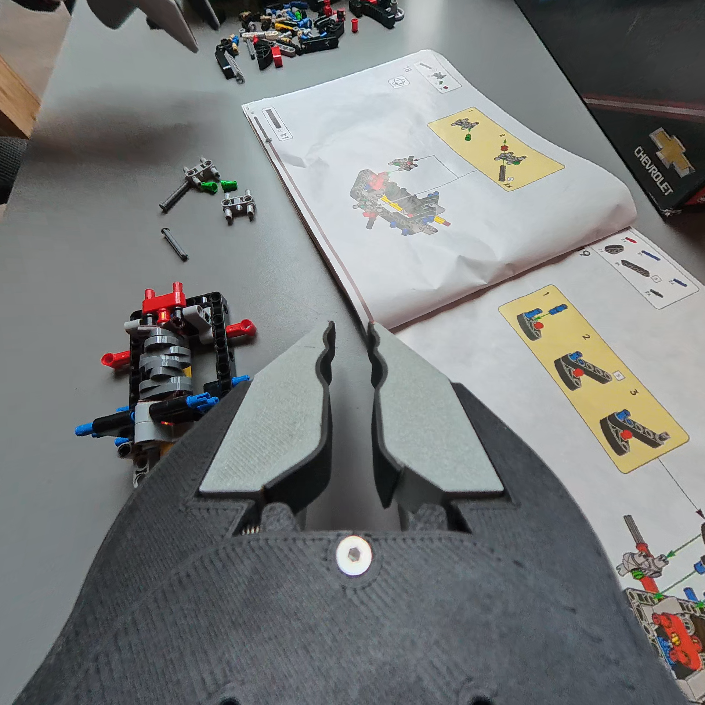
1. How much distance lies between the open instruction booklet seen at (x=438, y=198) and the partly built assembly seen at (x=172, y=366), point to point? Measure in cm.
19.8 cm
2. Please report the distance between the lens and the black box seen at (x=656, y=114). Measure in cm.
19.8 cm
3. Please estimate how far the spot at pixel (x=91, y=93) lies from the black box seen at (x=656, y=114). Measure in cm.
48.8 cm
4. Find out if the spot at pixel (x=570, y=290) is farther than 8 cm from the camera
yes
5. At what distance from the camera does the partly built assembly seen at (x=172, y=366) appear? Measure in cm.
14.6 cm
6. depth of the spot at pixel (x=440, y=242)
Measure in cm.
18.7 cm
